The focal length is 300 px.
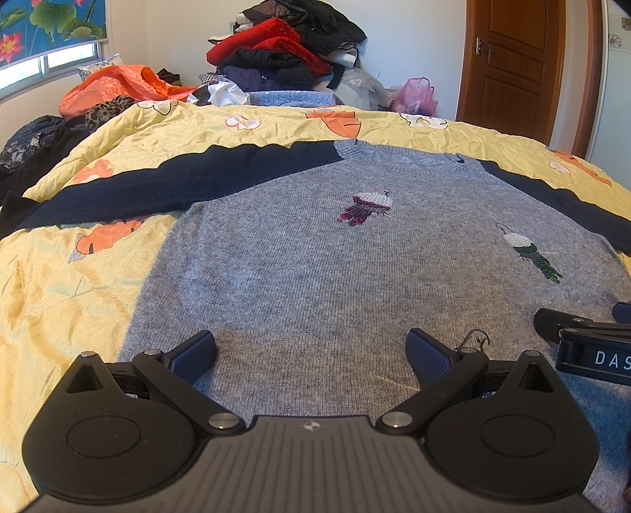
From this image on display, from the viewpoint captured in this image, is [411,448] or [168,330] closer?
[411,448]

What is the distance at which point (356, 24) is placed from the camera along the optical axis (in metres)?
1.56

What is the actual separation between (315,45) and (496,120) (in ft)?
4.79

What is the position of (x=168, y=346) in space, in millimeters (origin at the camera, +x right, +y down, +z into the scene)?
(-73, 43, 134)

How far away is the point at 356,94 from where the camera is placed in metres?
1.48

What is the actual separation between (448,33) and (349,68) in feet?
2.88

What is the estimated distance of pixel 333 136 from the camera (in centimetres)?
39.7

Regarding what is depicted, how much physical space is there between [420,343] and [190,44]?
272.0 cm

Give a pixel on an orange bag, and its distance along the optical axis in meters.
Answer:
(114,87), 0.584 meters

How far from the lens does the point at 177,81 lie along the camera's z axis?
1981mm

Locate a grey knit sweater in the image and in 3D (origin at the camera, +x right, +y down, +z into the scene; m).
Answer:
(316,276), at (0.003, 0.009, 0.174)

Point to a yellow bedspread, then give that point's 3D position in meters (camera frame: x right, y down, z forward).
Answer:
[59,300], at (-0.181, 0.028, 0.153)

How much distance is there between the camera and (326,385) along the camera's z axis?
0.400 feet

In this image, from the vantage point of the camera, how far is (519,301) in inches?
6.11

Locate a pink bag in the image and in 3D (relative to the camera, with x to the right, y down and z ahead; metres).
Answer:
(414,97), at (0.665, -1.051, 1.583)

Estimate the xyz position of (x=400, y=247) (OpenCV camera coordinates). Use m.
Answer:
(0.063, -0.010, 0.197)

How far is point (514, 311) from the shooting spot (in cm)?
14.9

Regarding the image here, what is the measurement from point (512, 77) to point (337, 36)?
1.35 metres

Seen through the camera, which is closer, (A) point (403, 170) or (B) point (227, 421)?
(B) point (227, 421)

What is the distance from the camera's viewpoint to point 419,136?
1.322 ft

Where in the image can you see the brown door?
[513, 67]

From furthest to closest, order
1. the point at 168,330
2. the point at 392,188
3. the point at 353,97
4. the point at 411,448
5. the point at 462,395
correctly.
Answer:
the point at 353,97 → the point at 392,188 → the point at 168,330 → the point at 462,395 → the point at 411,448
